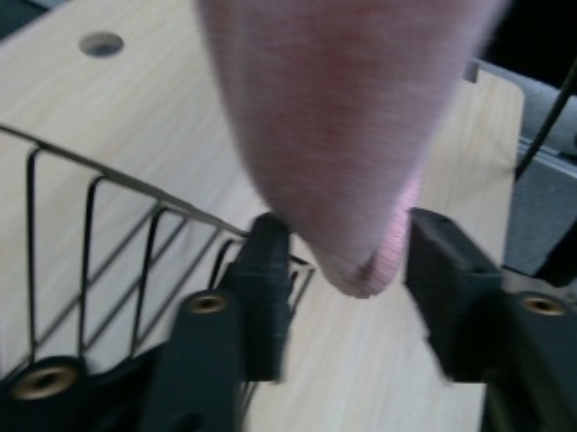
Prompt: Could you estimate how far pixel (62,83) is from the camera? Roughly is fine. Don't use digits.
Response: forty-five centimetres

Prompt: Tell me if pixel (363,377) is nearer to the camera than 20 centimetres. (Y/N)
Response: N

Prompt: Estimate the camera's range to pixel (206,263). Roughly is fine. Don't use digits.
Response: thirty-five centimetres

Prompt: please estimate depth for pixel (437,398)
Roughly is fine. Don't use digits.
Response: thirty-one centimetres

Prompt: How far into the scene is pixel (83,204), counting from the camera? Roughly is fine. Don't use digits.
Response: thirty-seven centimetres

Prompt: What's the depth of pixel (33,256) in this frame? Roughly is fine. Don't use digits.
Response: thirty-four centimetres

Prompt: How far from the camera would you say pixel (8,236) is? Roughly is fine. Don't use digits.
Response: thirty-five centimetres

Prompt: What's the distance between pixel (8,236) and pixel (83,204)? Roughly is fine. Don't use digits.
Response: six centimetres

